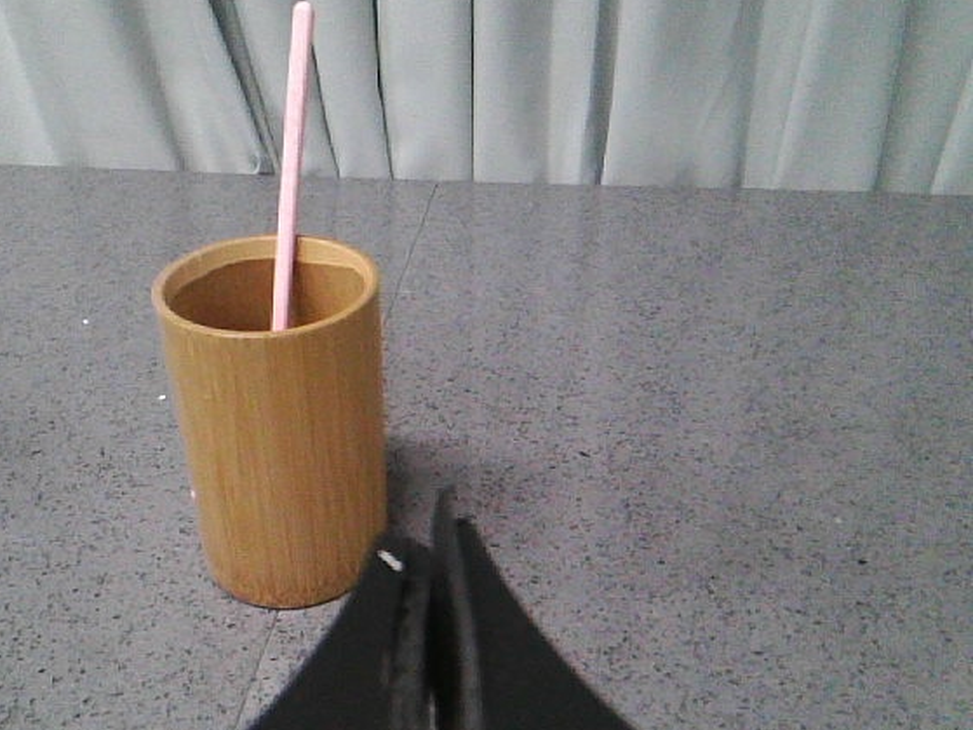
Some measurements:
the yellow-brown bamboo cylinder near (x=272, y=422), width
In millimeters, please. 75 millimeters or so.
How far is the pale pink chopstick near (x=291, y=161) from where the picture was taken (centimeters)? 32.4 centimeters.
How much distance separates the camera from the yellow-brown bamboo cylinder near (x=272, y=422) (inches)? I'd estimate 11.6 inches.
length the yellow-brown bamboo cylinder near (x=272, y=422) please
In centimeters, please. That's around 14.8 centimeters.
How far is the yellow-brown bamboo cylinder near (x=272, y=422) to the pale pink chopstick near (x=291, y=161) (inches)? About 4.0 inches.
